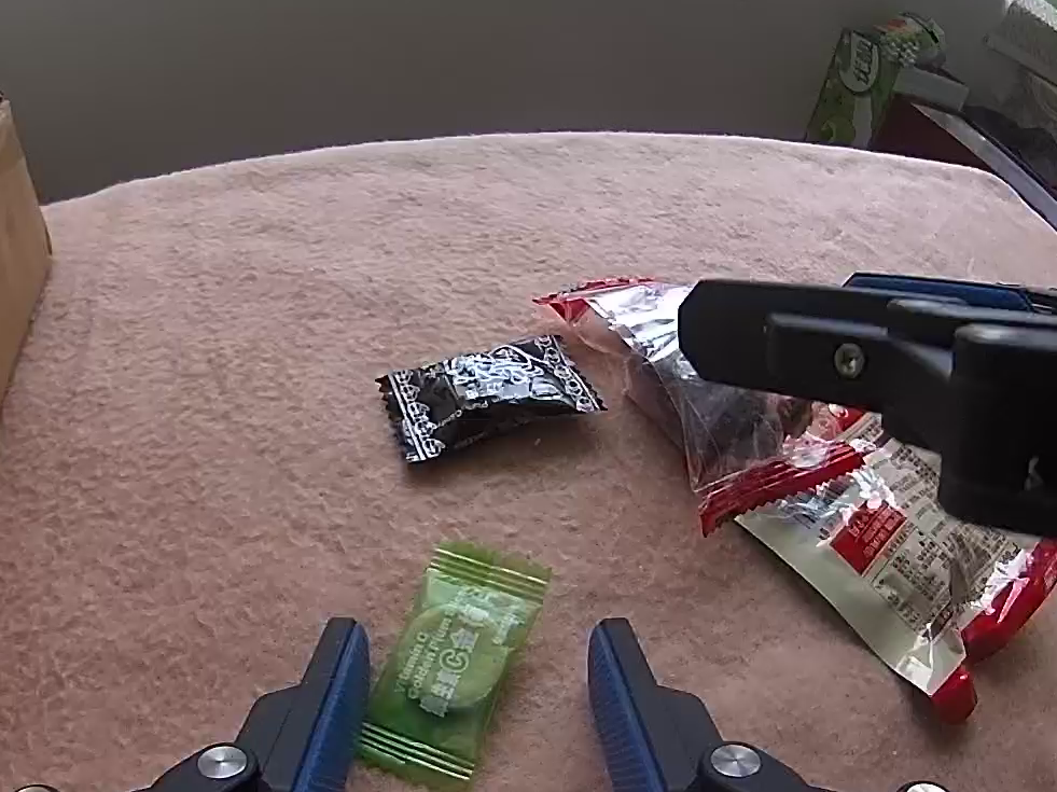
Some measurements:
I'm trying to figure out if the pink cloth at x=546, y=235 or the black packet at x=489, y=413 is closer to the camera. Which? black packet
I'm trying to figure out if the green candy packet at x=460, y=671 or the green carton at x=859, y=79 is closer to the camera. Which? green candy packet
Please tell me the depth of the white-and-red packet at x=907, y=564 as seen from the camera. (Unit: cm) 13.1
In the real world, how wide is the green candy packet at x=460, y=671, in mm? 21
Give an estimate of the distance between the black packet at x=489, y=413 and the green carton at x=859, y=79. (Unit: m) 0.896
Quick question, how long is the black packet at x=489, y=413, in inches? 1.9
